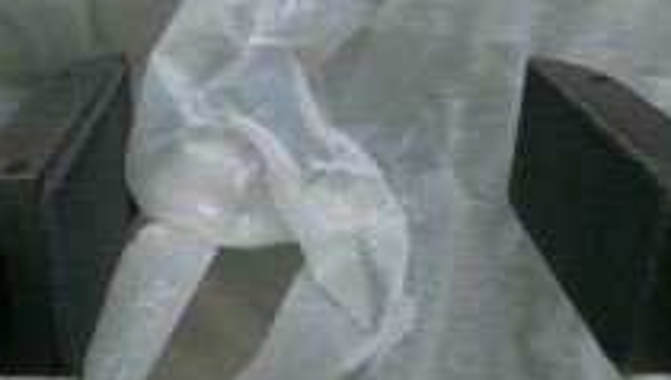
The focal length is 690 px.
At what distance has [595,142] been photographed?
9.3 cm

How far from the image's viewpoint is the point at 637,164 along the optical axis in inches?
3.33

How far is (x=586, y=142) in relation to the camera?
0.312ft

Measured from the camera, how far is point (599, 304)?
3.72 inches

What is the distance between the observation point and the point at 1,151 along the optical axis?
0.077m

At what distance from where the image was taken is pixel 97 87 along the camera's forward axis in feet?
0.315

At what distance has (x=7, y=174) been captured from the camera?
7.5 centimetres

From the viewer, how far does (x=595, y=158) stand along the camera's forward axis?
0.093 m
